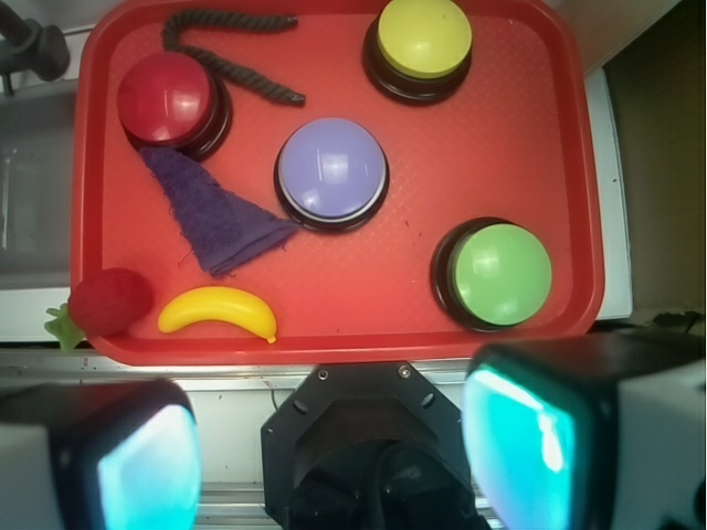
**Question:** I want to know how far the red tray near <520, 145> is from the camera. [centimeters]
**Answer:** 29.4 centimeters.

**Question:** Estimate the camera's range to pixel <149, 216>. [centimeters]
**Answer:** 27.8 centimeters.

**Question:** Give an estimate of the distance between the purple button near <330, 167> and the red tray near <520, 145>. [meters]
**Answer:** 0.166 meters.

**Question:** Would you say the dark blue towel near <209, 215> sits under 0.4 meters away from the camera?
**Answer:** Yep.

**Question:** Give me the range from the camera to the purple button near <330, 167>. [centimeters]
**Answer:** 25.0 centimeters.

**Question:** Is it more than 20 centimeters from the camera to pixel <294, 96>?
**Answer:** Yep.

